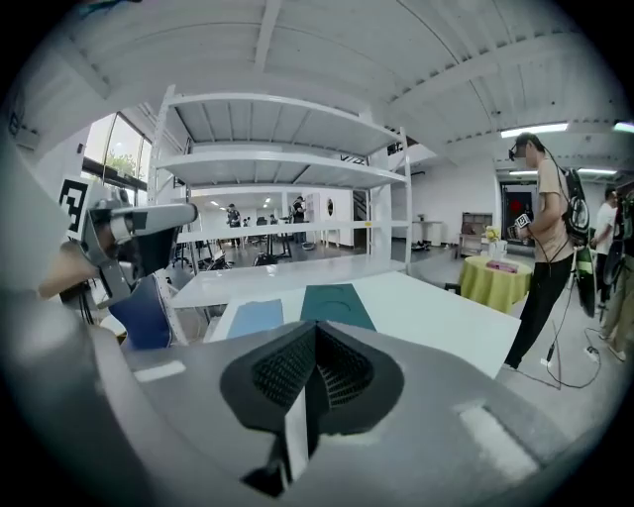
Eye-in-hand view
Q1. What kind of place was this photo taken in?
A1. It is a large indoor room with white walls and a white ceiling, like a workshop or lab.

Q2. Depth reading at the spot seen at column 337, row 302 in m? Reply in plain English.
A2. Its depth is about 0.37 m.

Q3. Is the distance from the camera to the point at column 344, row 269 smaller than the distance from the camera to the point at column 321, row 171? (Y/N)
A3. N

Q4. How much distance separates the camera from the point at column 381, row 137 in m? Reply in plain English.
A4. It's roughly 1.15 m from the lens.

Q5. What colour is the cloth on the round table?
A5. Yellow-green

Q6. How far apart are the spot seen at column 337, row 302 and the point at column 332, row 201 in real space, point to point in m? Reply in plain English.
A6. Roughly 4.45 m in a straight line.

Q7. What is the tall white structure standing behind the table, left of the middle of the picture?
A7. A metal shelving rack

